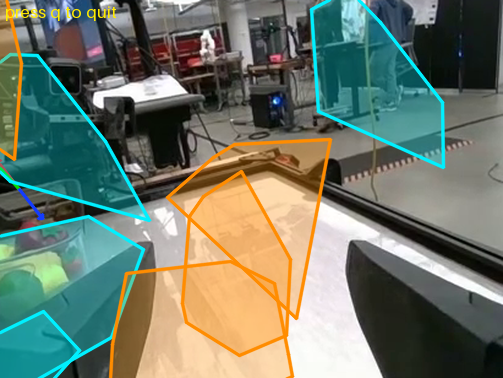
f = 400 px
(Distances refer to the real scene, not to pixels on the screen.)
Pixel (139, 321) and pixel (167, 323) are thirty-two centimetres apart.
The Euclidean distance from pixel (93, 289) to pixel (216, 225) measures fifty-three centimetres.
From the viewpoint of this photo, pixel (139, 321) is nine centimetres away.
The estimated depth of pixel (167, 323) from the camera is thirty-nine centimetres.
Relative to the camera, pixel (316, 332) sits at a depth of thirty-six centimetres.
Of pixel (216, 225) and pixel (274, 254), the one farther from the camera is pixel (216, 225).
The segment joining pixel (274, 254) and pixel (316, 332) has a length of fifteen centimetres.
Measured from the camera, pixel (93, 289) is seven centimetres away.
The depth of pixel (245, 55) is four hundred eighty-nine centimetres.
